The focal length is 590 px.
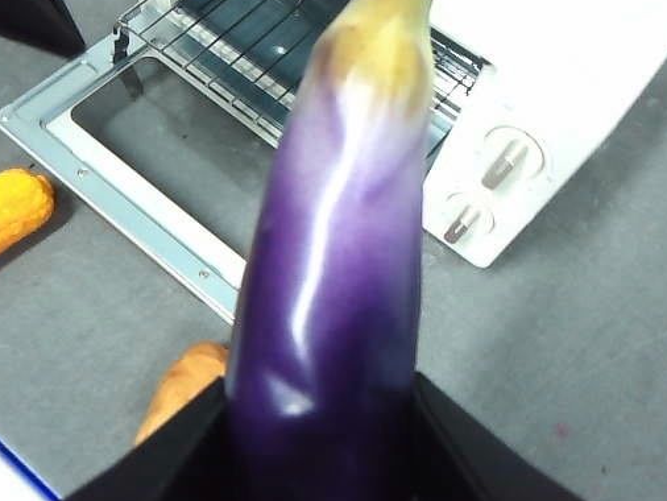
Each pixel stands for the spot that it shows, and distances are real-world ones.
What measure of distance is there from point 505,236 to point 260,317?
0.344 metres

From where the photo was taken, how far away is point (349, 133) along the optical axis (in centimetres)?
9.3

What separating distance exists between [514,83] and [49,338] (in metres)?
0.346

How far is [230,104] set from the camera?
51.3 cm

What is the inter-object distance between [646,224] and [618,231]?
2.8cm

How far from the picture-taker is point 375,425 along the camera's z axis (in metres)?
0.096

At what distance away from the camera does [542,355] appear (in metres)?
0.464

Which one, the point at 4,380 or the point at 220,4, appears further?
the point at 220,4

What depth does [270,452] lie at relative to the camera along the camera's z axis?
95 mm

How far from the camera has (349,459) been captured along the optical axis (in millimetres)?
94

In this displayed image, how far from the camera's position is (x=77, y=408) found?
39.9 cm

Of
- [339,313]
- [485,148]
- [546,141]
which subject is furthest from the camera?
[485,148]

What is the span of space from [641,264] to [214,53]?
15.69 inches

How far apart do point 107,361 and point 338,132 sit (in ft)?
1.221

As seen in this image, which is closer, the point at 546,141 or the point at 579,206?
the point at 546,141

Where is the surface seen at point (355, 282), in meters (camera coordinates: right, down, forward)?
(0.003, 0.005, 0.093)

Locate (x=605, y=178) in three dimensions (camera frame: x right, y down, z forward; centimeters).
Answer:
(24.4, -6.5, 54.4)

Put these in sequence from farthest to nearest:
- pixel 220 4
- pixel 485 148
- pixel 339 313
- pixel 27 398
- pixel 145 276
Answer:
1. pixel 220 4
2. pixel 145 276
3. pixel 27 398
4. pixel 485 148
5. pixel 339 313

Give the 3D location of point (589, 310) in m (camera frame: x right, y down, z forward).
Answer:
(0.205, 0.048, 0.485)

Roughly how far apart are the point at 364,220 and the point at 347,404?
2.9 cm

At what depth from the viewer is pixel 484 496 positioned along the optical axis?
7.7 centimetres

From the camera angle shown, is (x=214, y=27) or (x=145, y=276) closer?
(x=145, y=276)

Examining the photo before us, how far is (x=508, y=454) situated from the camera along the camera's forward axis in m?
0.088
